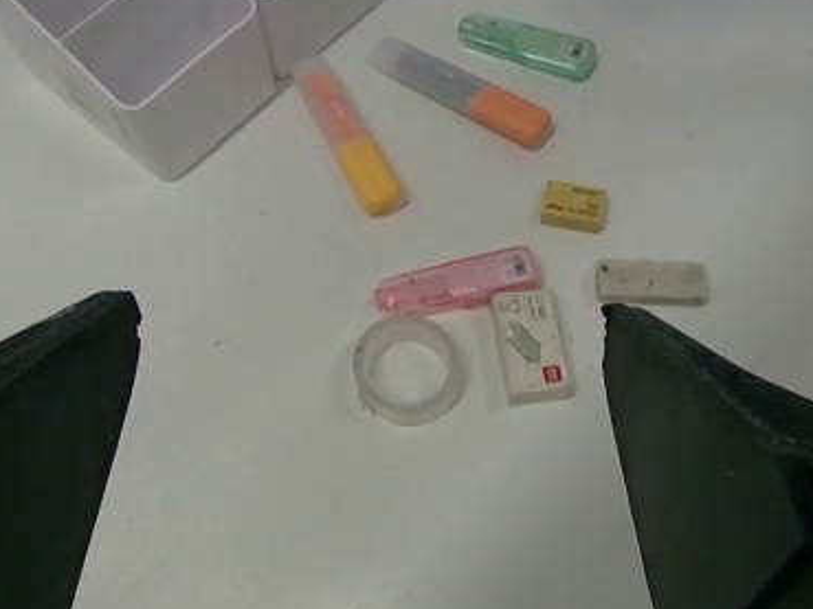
Q1. What's the approach-axis offset to the green highlighter seen at (x=563, y=56) from the fingertips? Measure in inches.
A1. 12.6

Q2. Along the tool's pointing axis, how far past the tip is the orange highlighter seen at (x=372, y=181)? Measure in inches.
A2. 9.1

Q3. What's the sideways correction so the jaws line up with the green highlighter seen at (x=563, y=56)? Measure in inches. Positive means left.
A3. -3.9

